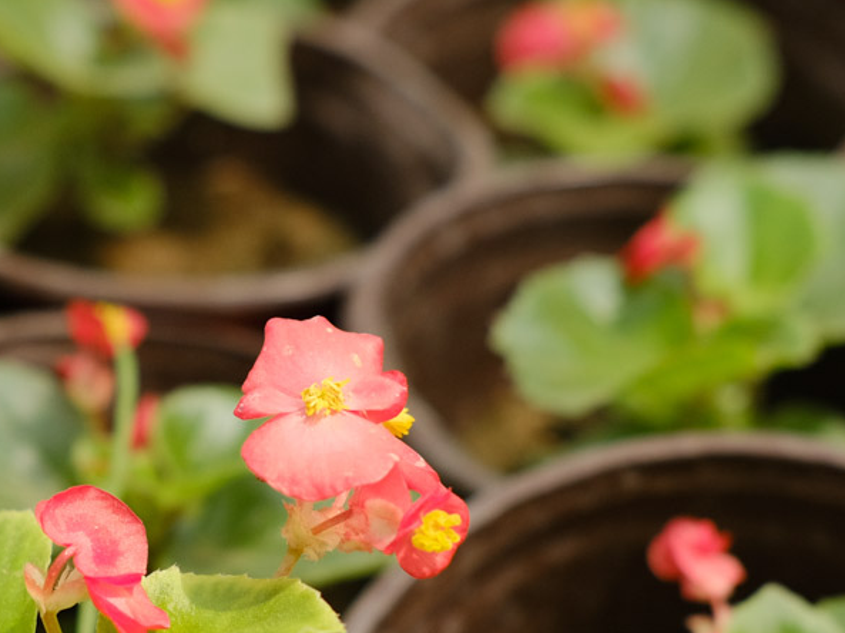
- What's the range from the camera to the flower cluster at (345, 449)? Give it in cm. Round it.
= 31
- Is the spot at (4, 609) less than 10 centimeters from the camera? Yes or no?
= no
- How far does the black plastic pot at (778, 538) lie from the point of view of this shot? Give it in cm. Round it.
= 42
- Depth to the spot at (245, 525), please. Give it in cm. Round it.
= 41
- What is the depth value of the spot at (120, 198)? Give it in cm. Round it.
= 54
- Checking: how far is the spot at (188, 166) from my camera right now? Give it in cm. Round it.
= 59
